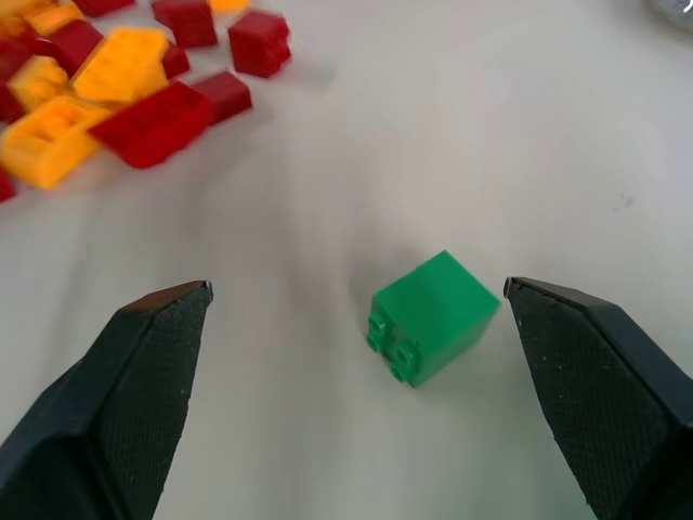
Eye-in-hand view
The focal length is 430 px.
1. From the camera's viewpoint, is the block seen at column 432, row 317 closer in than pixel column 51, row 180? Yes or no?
Yes
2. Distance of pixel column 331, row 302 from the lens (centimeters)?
Pixel column 331, row 302 sits about 18.4 cm away.
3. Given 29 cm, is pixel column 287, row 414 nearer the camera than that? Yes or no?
Yes
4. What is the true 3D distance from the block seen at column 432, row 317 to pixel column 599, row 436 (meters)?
0.077 m or so.
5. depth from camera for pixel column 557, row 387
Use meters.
Maybe 0.080 m.
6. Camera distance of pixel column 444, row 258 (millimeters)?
Its depth is about 158 mm.
